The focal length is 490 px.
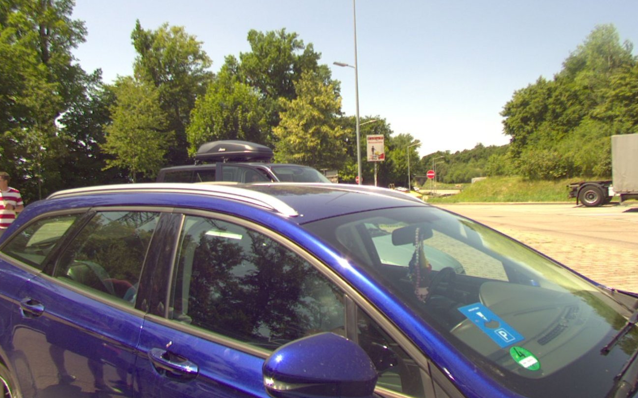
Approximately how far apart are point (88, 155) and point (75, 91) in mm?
7219

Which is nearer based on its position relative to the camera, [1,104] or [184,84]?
[1,104]

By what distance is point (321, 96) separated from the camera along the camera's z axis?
2492 cm

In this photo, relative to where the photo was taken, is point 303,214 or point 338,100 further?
point 338,100

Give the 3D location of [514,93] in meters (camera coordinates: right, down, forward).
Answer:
(20.53, -10.90, 52.95)

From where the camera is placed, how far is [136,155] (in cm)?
3174

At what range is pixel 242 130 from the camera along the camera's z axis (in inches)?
1357

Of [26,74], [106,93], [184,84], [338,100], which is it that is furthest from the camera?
[184,84]

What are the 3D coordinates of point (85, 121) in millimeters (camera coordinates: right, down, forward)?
(-18955, -6135, 38263)

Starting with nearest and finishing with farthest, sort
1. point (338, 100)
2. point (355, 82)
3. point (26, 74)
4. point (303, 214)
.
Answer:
point (303, 214) < point (338, 100) < point (355, 82) < point (26, 74)

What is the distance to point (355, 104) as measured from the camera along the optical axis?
27216 mm

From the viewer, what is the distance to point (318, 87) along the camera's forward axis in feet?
82.5

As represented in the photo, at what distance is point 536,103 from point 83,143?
41.4 metres

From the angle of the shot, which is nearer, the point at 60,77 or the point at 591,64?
the point at 60,77

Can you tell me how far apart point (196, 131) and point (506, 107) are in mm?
32465

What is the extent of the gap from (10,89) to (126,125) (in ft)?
21.7

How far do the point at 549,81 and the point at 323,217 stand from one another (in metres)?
55.3

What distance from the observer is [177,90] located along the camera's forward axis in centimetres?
4564

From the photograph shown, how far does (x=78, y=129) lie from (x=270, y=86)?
42.4 meters

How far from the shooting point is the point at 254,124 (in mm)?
35520

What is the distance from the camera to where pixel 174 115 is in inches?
1820

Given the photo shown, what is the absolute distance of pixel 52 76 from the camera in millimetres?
33954

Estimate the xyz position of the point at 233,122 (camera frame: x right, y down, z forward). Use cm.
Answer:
(-616, -529, 3433)
